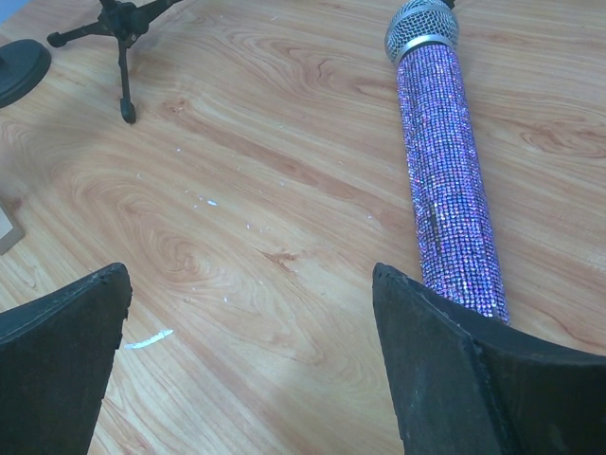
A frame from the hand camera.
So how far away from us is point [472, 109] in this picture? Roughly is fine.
approx. 296 millimeters

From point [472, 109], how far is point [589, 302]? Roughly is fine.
approx. 145 millimeters

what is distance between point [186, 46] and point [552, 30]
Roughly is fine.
approx. 323 millimeters

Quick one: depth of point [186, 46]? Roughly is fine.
approx. 411 millimeters

